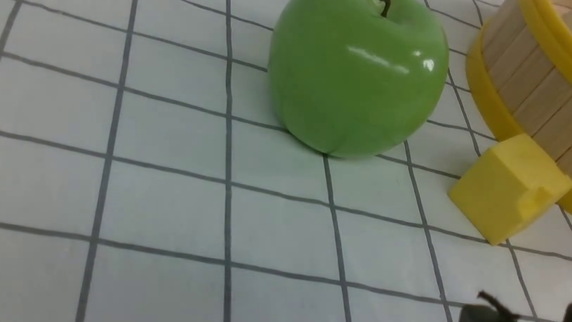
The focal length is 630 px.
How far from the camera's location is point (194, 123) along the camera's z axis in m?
0.266

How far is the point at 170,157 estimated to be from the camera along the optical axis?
247 mm

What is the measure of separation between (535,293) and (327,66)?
14.1 centimetres

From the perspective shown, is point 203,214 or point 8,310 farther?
point 203,214

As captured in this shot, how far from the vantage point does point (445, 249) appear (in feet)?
0.915

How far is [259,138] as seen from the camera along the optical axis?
27.6 centimetres

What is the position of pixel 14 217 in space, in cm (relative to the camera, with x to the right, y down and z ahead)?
(-8.7, 1.8, 20.2)

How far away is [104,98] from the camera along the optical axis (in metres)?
0.254

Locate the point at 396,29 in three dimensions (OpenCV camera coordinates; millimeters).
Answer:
(42, -50, 246)

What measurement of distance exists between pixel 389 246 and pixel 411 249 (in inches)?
0.43

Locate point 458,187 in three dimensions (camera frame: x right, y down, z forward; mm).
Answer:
(82, 13, 301)

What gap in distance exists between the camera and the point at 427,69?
253 millimetres

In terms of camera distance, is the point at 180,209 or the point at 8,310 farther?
the point at 180,209

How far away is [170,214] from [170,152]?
0.031 m

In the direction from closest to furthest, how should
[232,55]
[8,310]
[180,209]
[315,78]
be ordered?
[8,310]
[180,209]
[315,78]
[232,55]

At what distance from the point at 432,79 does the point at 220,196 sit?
97 mm

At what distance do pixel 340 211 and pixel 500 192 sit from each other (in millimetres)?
77

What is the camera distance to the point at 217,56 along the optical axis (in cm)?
30.2

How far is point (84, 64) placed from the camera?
0.858 ft

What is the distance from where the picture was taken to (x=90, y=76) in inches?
10.17

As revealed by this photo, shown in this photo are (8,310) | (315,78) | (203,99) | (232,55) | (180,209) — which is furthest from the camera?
(232,55)

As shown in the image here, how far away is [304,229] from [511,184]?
9.9 cm

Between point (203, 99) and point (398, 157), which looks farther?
point (398, 157)
